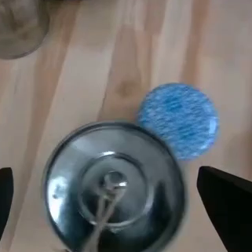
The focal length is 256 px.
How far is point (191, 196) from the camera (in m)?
0.215
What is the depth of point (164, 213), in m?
0.130
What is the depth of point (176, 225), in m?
0.127
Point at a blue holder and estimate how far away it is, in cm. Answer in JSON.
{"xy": [177, 115], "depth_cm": 19.0}
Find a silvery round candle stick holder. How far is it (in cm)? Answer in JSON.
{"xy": [115, 203], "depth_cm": 13.1}
